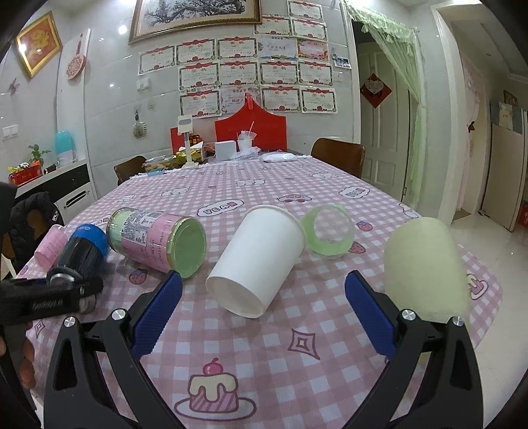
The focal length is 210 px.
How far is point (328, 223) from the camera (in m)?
0.305
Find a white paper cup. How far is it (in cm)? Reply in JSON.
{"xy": [266, 246], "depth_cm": 16.3}
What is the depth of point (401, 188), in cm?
184.4
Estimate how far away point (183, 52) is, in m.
0.949
